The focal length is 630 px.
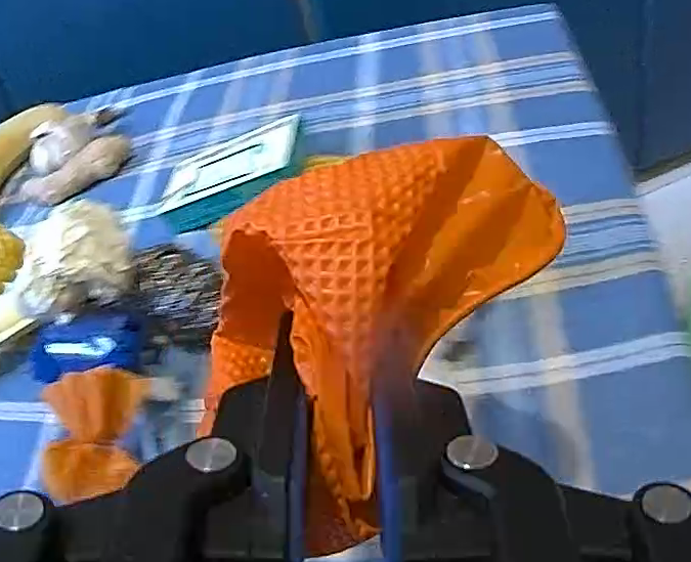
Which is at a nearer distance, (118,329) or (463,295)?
(463,295)

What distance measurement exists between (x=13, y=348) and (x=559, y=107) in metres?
0.361

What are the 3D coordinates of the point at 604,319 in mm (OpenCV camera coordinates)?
(112, 20, 258)

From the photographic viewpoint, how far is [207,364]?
298mm

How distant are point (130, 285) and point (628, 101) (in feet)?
2.760

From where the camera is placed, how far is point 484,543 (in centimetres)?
7.2

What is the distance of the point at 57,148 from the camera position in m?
0.437

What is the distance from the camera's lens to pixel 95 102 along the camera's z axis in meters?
0.533

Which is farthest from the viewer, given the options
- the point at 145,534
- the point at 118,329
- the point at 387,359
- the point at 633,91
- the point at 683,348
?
the point at 633,91

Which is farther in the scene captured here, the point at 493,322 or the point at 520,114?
the point at 520,114

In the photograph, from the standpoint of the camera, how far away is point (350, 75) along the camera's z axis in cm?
44.1

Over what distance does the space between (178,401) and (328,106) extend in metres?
0.231

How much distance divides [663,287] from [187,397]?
0.224m

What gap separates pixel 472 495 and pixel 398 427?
0.052ft

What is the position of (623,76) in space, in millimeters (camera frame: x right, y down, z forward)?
(419, -292, 835)

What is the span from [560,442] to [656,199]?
915 millimetres

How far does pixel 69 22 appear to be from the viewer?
618mm

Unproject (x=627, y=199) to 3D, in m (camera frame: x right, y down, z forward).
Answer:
(0.144, -0.038, 0.297)

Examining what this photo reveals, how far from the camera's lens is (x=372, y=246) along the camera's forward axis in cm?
10.5

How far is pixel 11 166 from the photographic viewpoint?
0.481 metres

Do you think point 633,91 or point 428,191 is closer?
point 428,191

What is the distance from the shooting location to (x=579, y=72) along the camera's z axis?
1.246 ft

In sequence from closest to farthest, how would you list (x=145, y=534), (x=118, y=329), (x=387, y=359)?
(x=145, y=534), (x=387, y=359), (x=118, y=329)
